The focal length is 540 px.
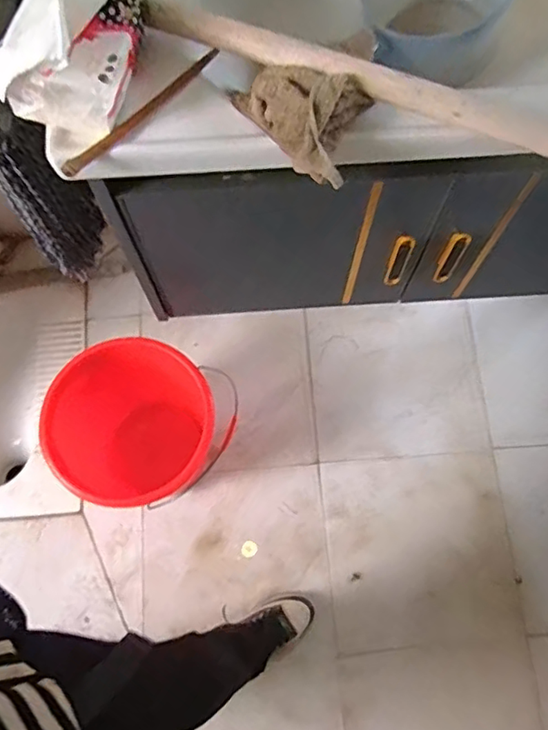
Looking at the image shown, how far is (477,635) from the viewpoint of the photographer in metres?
1.098

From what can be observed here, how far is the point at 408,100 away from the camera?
506 mm

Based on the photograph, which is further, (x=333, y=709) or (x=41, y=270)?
(x=41, y=270)

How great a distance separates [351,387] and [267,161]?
81.2 centimetres

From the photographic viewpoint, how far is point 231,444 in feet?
4.070

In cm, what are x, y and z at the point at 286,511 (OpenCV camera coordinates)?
(2.7, 33.3, 119.4)

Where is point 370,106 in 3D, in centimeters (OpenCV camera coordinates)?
(9.2, -24.3, 53.1)

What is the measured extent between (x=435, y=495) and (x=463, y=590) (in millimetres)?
207

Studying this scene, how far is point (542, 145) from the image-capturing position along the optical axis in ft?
1.610

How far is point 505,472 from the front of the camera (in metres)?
1.242

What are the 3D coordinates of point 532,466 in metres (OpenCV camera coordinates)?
(0.600, 0.239, 1.233)

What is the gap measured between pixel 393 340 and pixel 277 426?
1.143 feet

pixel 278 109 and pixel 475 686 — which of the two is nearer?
pixel 278 109

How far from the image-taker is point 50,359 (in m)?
1.368

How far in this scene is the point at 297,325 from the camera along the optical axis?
52.02 inches

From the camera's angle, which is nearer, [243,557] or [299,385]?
[243,557]

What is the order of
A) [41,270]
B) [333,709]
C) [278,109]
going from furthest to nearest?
[41,270], [333,709], [278,109]

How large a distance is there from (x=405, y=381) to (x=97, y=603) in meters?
0.850

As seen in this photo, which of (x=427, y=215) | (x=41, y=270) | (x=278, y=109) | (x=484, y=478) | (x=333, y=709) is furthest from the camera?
(x=41, y=270)

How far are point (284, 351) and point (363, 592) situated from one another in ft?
1.895

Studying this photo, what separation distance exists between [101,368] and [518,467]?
952 millimetres

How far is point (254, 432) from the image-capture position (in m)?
1.254

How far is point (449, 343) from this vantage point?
1.292m
